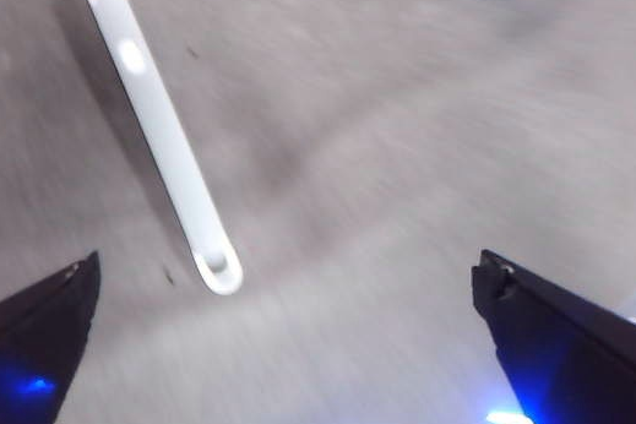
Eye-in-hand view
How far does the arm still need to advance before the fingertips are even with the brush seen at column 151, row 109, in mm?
161 mm
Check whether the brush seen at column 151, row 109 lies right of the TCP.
no
